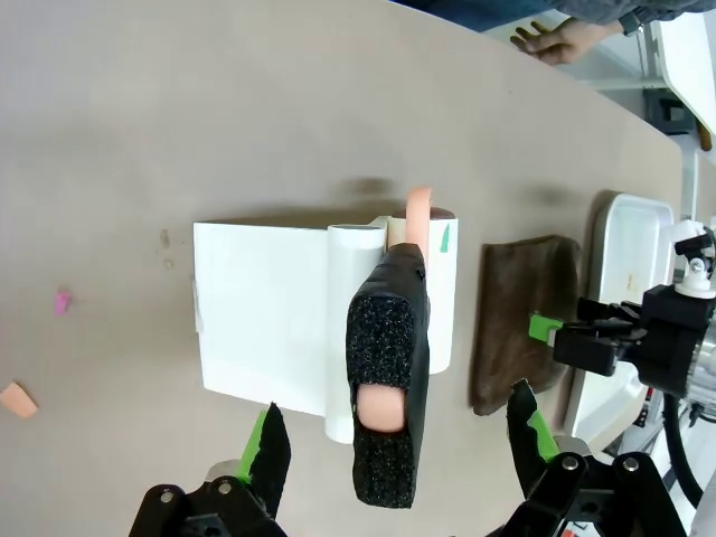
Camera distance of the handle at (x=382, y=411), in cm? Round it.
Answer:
Maybe 12 centimetres.
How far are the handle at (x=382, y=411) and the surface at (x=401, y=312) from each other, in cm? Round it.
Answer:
I'd say 3 centimetres.
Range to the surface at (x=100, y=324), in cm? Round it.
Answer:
Around 20 centimetres.
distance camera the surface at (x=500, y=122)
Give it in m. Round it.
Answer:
Roughly 0.32 metres.
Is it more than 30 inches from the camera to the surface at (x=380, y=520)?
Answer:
No
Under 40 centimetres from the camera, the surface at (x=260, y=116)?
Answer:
Yes
